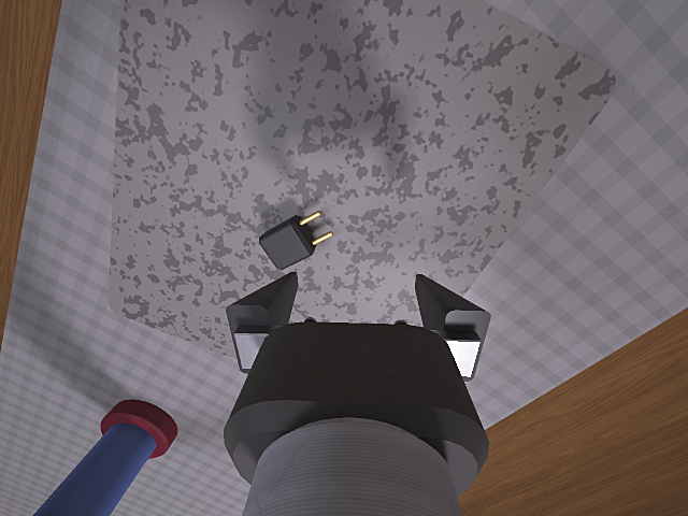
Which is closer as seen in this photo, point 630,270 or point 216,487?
point 630,270

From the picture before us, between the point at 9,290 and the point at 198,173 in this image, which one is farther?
the point at 9,290

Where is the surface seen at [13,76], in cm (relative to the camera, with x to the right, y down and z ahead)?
(-125.3, -68.7, 103.0)

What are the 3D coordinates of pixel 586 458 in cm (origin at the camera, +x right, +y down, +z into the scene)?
(143.3, 118.5, 160.6)

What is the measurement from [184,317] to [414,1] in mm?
326

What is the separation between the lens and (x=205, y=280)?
0.26 meters

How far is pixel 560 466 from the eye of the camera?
1654mm

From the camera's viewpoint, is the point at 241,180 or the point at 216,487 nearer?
the point at 241,180

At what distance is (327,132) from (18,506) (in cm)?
89.1

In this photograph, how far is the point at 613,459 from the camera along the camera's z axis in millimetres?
1589

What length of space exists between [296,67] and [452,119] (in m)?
0.11

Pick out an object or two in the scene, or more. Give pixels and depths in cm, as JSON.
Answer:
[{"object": "charger", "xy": [290, 241], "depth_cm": 21.2}]

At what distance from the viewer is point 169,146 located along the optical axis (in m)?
0.21

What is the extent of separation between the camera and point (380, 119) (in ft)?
0.63

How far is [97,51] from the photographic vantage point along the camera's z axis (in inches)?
7.60

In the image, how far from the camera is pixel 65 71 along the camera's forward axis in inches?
7.89

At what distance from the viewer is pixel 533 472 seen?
170.2cm

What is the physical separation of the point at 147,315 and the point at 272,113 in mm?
245
